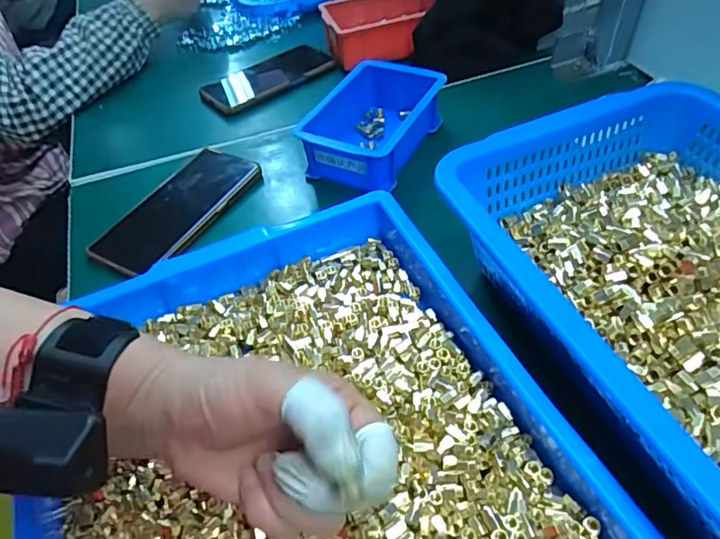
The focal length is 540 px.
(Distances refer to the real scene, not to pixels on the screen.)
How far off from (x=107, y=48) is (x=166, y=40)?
0.10 m

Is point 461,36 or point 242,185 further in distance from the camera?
point 461,36

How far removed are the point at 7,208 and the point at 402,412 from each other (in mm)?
857

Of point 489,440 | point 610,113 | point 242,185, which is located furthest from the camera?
point 242,185

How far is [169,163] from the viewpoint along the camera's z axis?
55.7cm

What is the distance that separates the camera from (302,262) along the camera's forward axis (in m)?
0.43

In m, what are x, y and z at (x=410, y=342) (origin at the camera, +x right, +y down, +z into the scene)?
(0.034, 0.050, 0.363)

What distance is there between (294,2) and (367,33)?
213 mm

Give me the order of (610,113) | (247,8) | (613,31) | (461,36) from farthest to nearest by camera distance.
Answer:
(247,8) → (461,36) → (613,31) → (610,113)

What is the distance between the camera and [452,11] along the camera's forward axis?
63.6 cm

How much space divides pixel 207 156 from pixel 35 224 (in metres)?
0.55

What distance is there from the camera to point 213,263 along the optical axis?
15.77 inches

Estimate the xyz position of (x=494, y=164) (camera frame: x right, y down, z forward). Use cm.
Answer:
(9.5, -7.5, 38.3)

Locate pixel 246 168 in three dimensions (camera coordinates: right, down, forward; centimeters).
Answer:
(-11.2, -10.0, 53.2)

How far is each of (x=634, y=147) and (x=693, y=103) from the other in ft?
0.15

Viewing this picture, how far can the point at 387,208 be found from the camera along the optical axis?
430mm

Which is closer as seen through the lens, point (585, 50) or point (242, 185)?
point (242, 185)

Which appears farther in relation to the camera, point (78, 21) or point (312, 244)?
point (78, 21)

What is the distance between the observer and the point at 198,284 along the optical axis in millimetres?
408

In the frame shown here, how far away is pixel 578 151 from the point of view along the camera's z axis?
408 millimetres

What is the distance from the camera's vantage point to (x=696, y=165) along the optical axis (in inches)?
16.14

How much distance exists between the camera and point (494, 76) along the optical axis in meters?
0.62

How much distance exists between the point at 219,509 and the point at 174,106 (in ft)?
1.73
